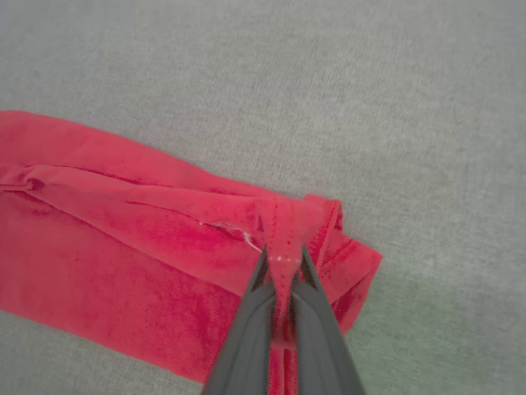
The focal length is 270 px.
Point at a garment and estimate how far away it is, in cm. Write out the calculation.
Location: (84, 231)
Edge pixels: (101, 344), (158, 151)
Apparent span = √((158 - 101)² + (344 - 151)²) = 201 px
True span ≈ 12.5 cm
Depth = focal length · true span / apparent span = 270 · 12.5 / 201 = 16.8 cm
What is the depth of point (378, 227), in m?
0.163
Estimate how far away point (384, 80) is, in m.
0.201
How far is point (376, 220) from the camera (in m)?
0.165
